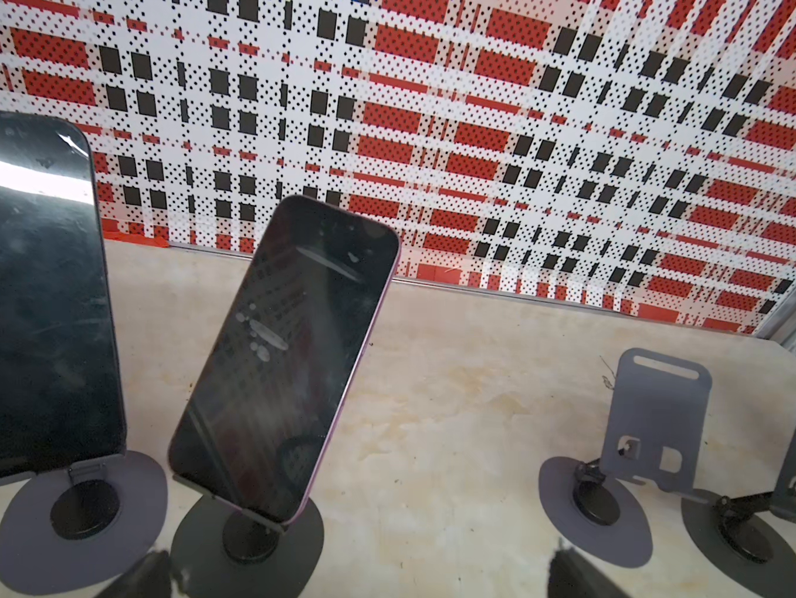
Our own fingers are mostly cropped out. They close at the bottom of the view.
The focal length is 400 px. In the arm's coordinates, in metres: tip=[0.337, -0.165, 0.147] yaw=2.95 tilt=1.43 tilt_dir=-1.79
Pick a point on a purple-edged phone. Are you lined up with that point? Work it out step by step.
Purple-edged phone: pixel (275, 378)
Spot straight below the gripper: below the picture
Gap right in the picture ≈ -0.033 m
Gap up in the picture ≈ 0.104 m
Picture right, in the arm's axes = (cos(yaw), sin(yaw)) = (cos(2.95), sin(2.95)) = (-0.982, 0.190)
Picture up, in the arm's axes = (-sin(yaw), cos(yaw)) = (-0.190, -0.982)
Move = gap right × picture right + gap up × picture up = -0.033 × (-0.982, 0.190) + 0.104 × (-0.190, -0.982) = (0.013, -0.108) m
Goal = tip + move = (0.337, -0.165) + (0.013, -0.108) = (0.350, -0.273) m
Distance to move = √(0.013² + (-0.108)²) = 0.109 m
Lined up (within 0.02 m)? 0.109 ≥ 0.02, so no
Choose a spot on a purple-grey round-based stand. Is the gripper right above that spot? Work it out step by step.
Purple-grey round-based stand: pixel (619, 541)
Spot straight below the gripper: below the picture
Gap right in the picture ≈ 0.216 m
Gap up in the picture ≈ 0.109 m
Picture right, in the arm's axes = (cos(yaw), sin(yaw)) = (cos(2.95), sin(2.95)) = (-0.982, 0.190)
Picture up, in the arm's axes = (-sin(yaw), cos(yaw)) = (-0.190, -0.982)
Move = gap right × picture right + gap up × picture up = 0.216 × (-0.982, 0.190) + 0.109 × (-0.190, -0.982) = (-0.233, -0.066) m
Goal = tip + move = (0.337, -0.165) + (-0.233, -0.066) = (0.104, -0.231) m
Distance to move = √((-0.233)² + (-0.066)²) = 0.242 m
Lined up (within 0.02 m)? 0.242 ≥ 0.02, so no
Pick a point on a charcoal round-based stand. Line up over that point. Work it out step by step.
Charcoal round-based stand: pixel (737, 539)
Spot straight below the gripper: below the picture
Gap right in the picture ≈ 0.313 m
Gap up in the picture ≈ 0.116 m
Picture right, in the arm's axes = (cos(yaw), sin(yaw)) = (cos(2.95), sin(2.95)) = (-0.982, 0.190)
Picture up, in the arm's axes = (-sin(yaw), cos(yaw)) = (-0.190, -0.982)
Move = gap right × picture right + gap up × picture up = 0.313 × (-0.982, 0.190) + 0.116 × (-0.190, -0.982) = (-0.329, -0.054) m
Goal = tip + move = (0.337, -0.165) + (-0.329, -0.054) = (0.008, -0.219) m
Distance to move = √((-0.329)² + (-0.054)²) = 0.333 m
Lined up to begin with (within 0.02 m)? 0.333 ≥ 0.02, so no
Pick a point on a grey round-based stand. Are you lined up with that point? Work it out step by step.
Grey round-based stand: pixel (41, 564)
Spot straight below the gripper: below the picture
Gap right in the picture ≈ -0.143 m
Gap up in the picture ≈ 0.064 m
Picture right, in the arm's axes = (cos(yaw), sin(yaw)) = (cos(2.95), sin(2.95)) = (-0.982, 0.190)
Picture up, in the arm's axes = (-sin(yaw), cos(yaw)) = (-0.190, -0.982)
Move = gap right × picture right + gap up × picture up = -0.143 × (-0.982, 0.190) + 0.064 × (-0.190, -0.982) = (0.128, -0.090) m
Goal = tip + move = (0.337, -0.165) + (0.128, -0.090) = (0.465, -0.255) m
Distance to move = √(0.128² + (-0.090)²) = 0.156 m
Lined up (within 0.02 m)? 0.156 ≥ 0.02, so no
